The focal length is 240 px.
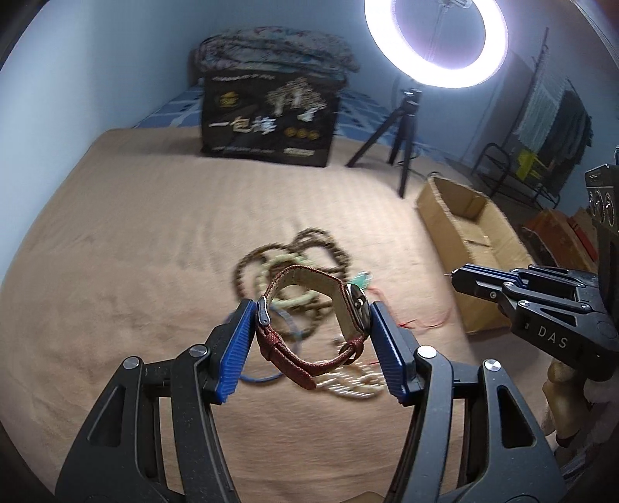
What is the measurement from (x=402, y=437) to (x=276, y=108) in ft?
1.537

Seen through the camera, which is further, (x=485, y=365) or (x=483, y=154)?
(x=483, y=154)

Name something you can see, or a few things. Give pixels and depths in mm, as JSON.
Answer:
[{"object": "red-strapped wristwatch", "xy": [310, 329], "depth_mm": 207}]

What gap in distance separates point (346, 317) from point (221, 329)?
2.47 inches

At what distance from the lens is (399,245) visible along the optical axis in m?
0.313

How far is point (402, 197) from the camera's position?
412 mm

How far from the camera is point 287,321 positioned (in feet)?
0.686

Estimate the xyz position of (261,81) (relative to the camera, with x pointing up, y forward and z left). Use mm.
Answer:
(264, 318, 79)

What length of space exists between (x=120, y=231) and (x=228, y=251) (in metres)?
0.152

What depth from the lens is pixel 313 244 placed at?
0.282 meters

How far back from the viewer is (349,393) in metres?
0.171

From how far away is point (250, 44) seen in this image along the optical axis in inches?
28.67

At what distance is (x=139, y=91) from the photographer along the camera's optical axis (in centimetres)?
45.4

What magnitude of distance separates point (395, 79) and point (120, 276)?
1.850 meters

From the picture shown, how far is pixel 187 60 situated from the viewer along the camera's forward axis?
0.700 metres

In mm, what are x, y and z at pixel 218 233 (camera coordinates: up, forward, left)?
(12, 263, 107)

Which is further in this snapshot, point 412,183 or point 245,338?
point 412,183

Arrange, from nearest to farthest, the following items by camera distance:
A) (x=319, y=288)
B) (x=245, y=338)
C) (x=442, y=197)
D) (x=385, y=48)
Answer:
(x=245, y=338), (x=319, y=288), (x=385, y=48), (x=442, y=197)
